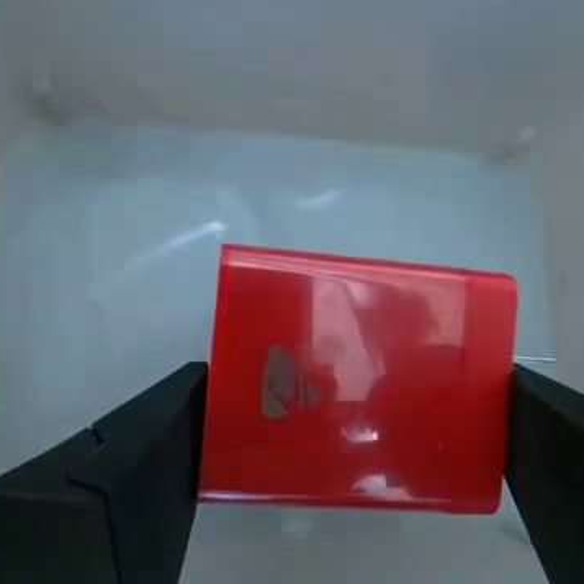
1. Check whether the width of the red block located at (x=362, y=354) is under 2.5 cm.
No.
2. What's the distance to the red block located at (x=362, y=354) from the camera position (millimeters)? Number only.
85
